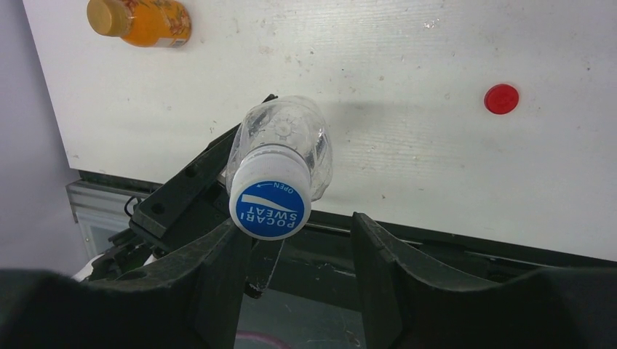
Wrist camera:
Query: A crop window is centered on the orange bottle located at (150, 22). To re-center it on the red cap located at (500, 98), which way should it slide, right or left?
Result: right
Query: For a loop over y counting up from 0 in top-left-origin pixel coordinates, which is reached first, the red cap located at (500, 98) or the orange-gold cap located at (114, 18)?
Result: the orange-gold cap
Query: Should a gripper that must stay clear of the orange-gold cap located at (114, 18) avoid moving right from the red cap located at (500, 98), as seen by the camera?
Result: no
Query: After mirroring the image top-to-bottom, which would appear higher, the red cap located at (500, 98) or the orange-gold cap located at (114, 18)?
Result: the red cap
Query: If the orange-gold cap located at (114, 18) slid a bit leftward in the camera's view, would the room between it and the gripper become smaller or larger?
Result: larger
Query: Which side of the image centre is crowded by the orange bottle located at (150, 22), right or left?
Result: left
